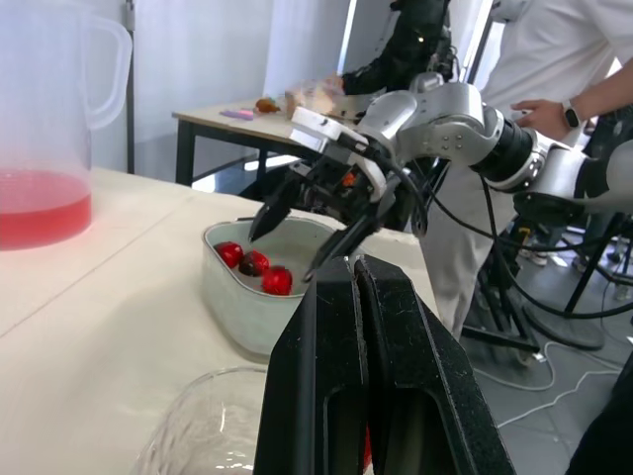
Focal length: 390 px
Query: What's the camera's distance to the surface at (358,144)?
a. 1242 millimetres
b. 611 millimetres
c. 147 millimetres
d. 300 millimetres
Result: d
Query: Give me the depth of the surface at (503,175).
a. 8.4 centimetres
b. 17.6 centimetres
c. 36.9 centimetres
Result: c
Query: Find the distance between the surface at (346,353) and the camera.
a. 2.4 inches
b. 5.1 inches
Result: a
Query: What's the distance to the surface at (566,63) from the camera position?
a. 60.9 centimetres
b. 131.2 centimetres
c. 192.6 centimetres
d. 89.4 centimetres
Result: d
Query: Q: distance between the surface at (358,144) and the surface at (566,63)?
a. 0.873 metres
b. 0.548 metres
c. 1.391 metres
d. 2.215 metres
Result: a
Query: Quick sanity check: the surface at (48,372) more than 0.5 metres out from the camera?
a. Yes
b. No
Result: b
